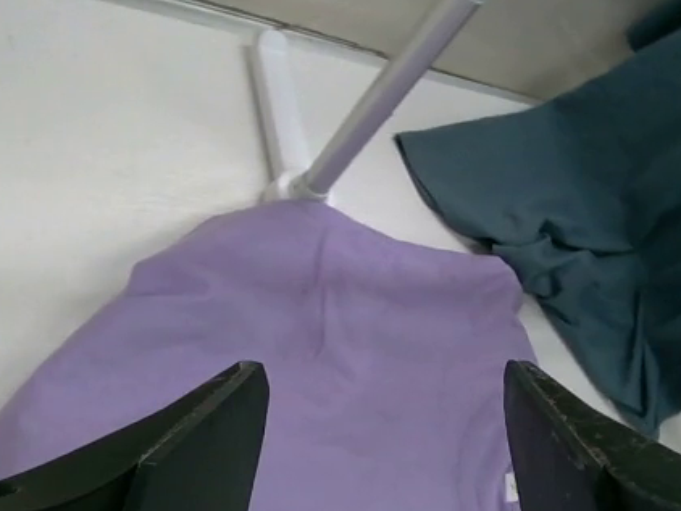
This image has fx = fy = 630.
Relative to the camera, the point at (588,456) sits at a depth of 0.082m.
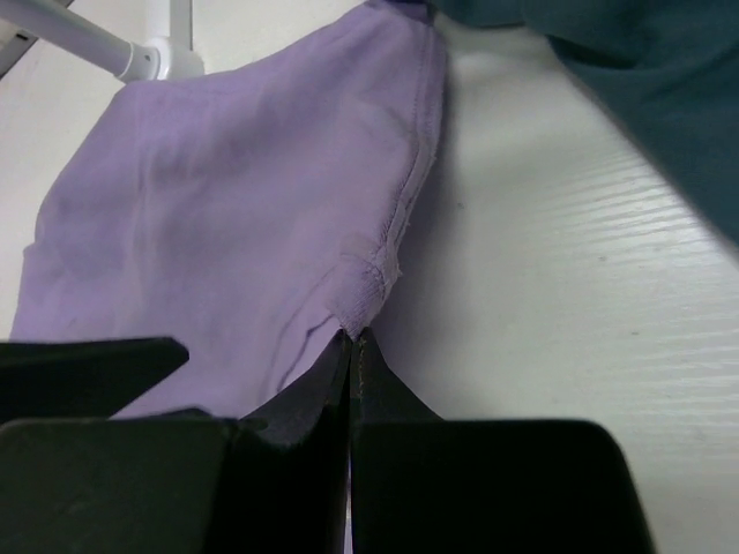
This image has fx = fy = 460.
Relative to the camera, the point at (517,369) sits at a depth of 0.181m.
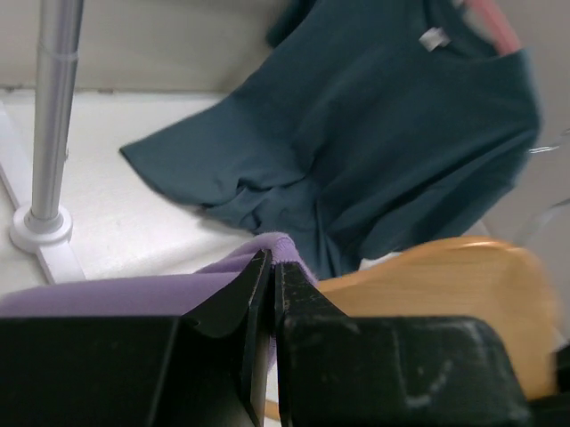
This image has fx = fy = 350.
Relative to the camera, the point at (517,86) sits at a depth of 0.405m.
